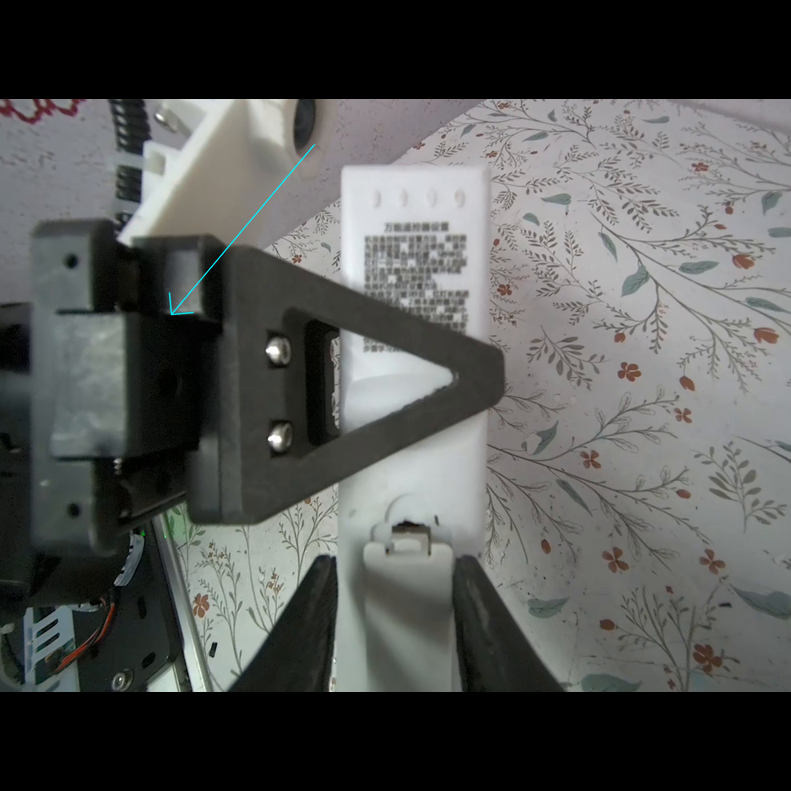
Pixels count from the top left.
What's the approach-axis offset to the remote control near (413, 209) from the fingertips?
Roughly 1.9 inches.
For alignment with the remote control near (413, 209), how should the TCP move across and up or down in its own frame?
Right 0.3 inches and up 3.4 inches.
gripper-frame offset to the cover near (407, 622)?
Right 0.2 inches, down 0.1 inches and back 0.4 inches.
